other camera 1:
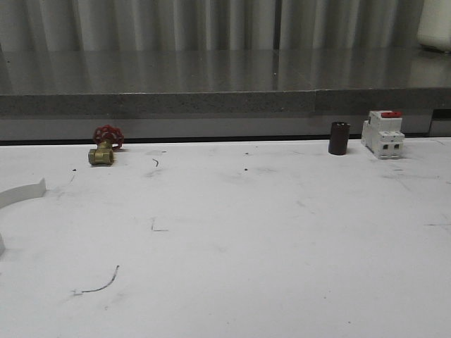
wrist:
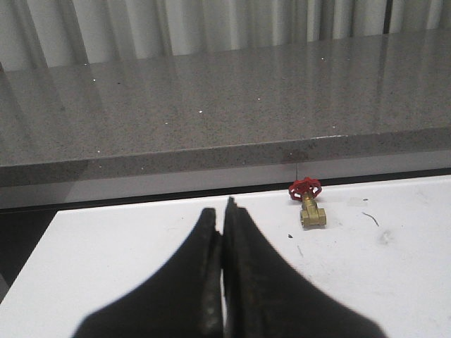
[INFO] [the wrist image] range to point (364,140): 550 millimetres
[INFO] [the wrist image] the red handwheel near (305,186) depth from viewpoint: 540 millimetres
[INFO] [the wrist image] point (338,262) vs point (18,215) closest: point (338,262)
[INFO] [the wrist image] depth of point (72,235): 549 millimetres
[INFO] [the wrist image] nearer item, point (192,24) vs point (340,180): point (340,180)
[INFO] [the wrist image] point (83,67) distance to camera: 1101 millimetres
